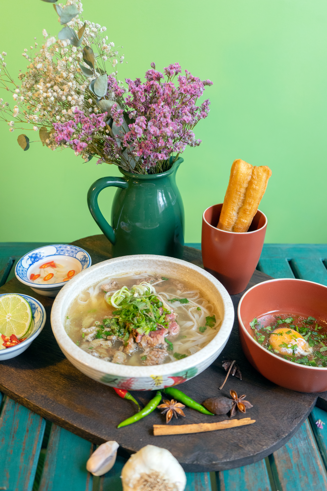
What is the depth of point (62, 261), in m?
0.58
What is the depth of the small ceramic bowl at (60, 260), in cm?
60.0
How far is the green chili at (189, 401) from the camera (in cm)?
44.5
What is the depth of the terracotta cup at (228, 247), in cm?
58.9
